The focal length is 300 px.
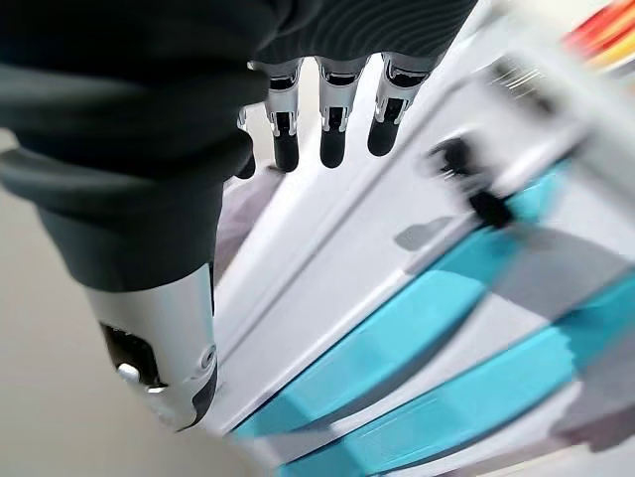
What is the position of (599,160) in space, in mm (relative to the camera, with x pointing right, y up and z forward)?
(165, 46, 175)

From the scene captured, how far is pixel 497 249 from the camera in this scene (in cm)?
20.6

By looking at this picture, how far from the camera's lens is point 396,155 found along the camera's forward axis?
0.689 feet

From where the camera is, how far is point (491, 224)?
0.663 ft

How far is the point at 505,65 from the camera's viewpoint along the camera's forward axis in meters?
0.177

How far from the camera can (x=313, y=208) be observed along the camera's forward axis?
24.8 centimetres

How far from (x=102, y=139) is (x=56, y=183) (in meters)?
0.011

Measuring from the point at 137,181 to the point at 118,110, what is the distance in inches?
0.43

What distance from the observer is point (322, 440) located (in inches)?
13.84

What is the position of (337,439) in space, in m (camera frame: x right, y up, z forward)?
(0.027, -0.220, 0.339)

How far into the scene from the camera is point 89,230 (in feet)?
0.174

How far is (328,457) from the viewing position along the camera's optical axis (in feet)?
1.174
